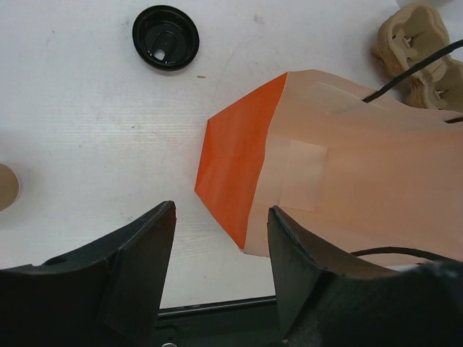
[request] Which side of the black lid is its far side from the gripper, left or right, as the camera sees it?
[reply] left
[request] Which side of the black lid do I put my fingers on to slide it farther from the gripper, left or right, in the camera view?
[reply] right
